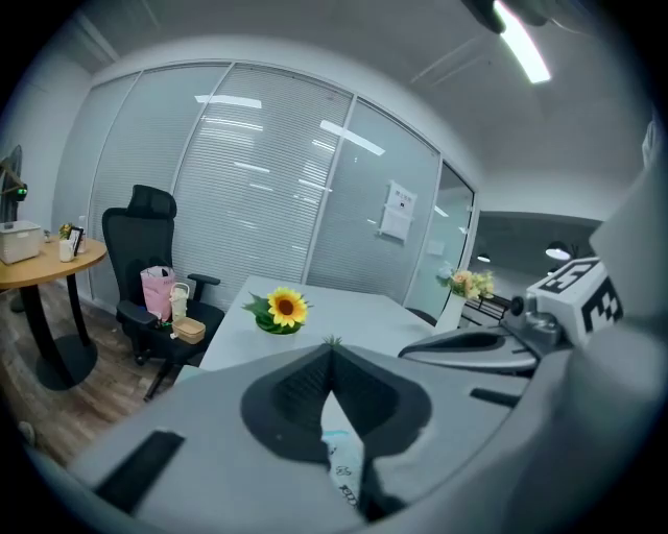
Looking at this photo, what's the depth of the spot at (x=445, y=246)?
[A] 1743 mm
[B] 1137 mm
A
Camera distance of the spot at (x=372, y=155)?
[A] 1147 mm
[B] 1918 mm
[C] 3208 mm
A
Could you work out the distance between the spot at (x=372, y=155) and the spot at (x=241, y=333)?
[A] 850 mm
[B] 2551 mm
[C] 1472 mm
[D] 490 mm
C
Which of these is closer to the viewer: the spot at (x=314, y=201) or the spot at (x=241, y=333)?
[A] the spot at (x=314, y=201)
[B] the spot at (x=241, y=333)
B
